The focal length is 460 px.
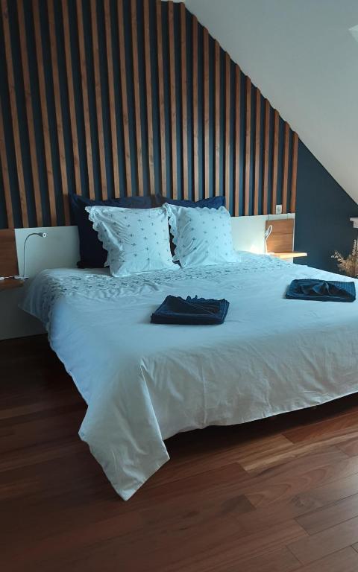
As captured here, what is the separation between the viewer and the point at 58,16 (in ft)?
11.0

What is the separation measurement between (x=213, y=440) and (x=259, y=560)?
0.72m

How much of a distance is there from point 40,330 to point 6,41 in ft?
6.98

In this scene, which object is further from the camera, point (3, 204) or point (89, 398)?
point (3, 204)

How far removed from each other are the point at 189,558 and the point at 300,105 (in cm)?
364

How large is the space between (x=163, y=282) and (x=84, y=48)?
194 cm

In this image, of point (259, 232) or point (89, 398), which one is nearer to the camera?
point (89, 398)

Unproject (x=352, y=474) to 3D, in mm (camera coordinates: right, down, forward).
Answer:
(717, 779, 1893)

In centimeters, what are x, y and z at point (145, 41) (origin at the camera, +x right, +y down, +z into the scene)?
(-27, -195, 365)

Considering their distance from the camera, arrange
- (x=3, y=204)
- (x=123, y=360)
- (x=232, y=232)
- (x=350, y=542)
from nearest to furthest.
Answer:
(x=350, y=542) < (x=123, y=360) < (x=3, y=204) < (x=232, y=232)

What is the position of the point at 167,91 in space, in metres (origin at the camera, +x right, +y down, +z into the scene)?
(-0.10, -1.62, 3.81)

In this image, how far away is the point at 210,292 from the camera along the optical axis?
2760mm

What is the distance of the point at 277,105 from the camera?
4199 millimetres

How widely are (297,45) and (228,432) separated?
282 cm

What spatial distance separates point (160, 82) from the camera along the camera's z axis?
3.76 meters

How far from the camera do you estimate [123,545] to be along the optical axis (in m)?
1.55

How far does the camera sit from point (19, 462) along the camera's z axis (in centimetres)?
202

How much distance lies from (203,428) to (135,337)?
0.55m

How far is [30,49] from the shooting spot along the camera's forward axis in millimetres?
3309

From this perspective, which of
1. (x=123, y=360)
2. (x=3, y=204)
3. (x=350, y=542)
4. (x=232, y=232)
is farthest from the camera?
(x=232, y=232)

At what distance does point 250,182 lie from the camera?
4328 mm

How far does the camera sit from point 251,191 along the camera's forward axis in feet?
14.3

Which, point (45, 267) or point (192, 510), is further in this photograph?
point (45, 267)
